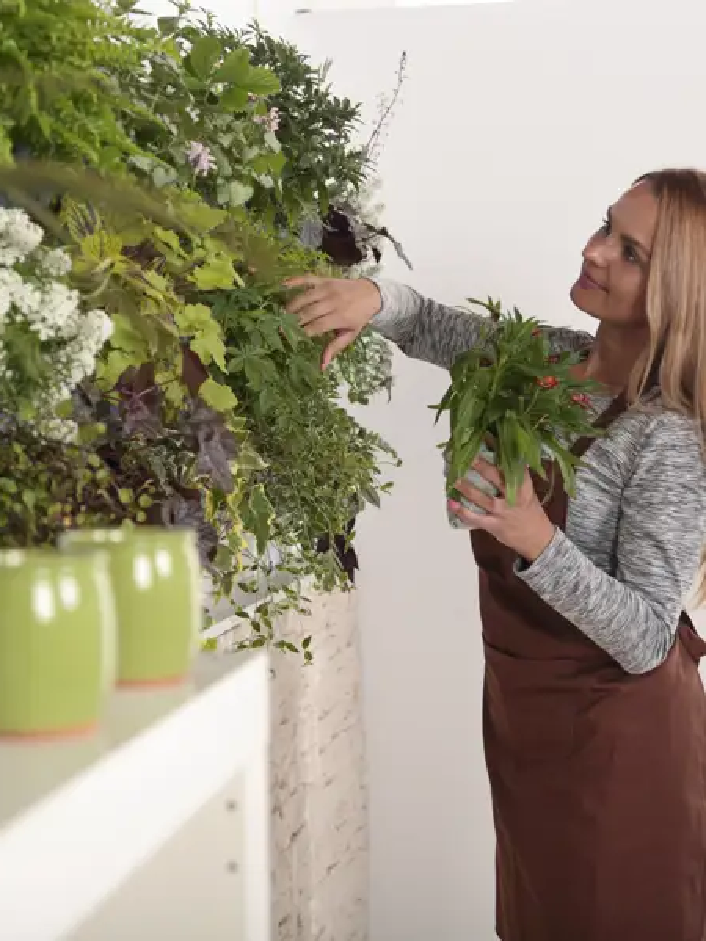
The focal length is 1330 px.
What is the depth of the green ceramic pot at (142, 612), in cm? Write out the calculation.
Edges: (124, 526), (124, 686)
Physical size ≈ 12.4 cm
Apparent size = 686 - 526 = 160 px
Distance = focal length · physical size / apparent size = 1330 · 12.4 / 160 = 103.1 cm
